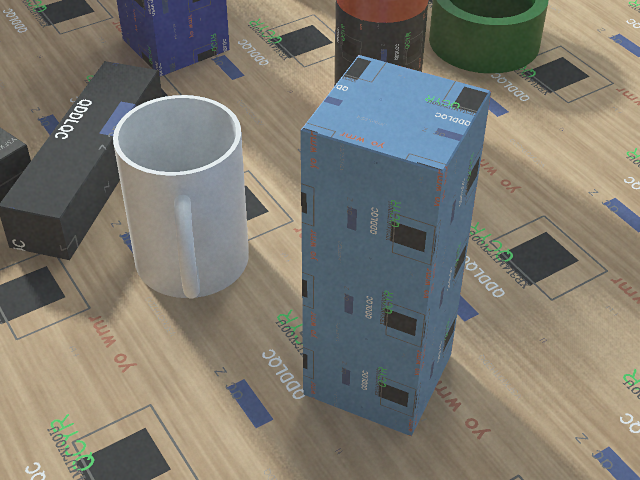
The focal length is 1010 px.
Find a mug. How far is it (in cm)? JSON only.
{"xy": [184, 194], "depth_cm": 61.4}
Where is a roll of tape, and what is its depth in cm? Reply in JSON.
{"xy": [486, 35], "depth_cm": 83.7}
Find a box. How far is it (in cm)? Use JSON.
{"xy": [386, 236], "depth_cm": 49.9}
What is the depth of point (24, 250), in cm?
70.9
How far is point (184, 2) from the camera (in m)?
0.825
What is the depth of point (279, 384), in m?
0.629
